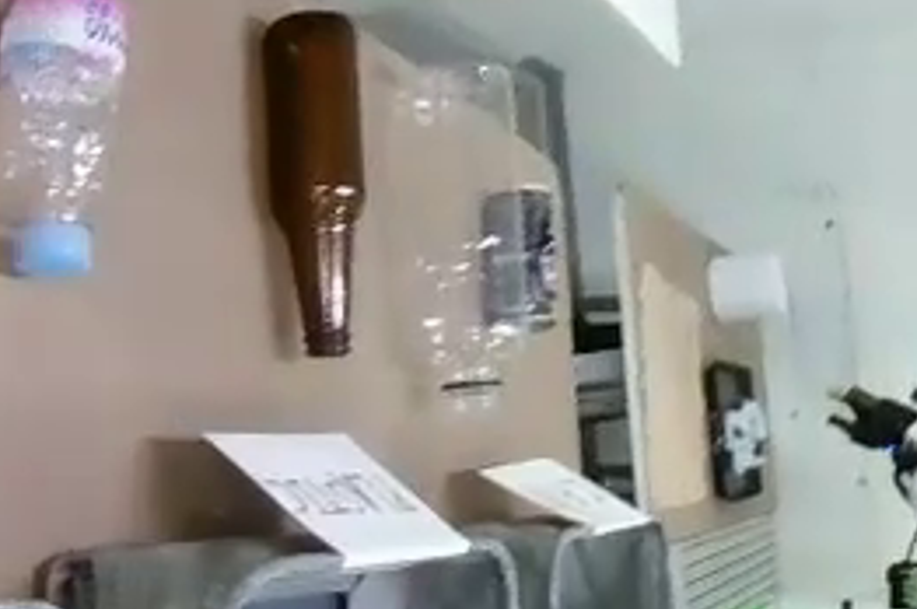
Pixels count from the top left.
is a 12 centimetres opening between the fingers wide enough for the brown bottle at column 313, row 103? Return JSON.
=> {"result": true}
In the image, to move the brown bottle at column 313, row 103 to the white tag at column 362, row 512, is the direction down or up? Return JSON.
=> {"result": "down"}
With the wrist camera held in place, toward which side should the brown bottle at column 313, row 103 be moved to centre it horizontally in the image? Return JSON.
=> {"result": "right"}
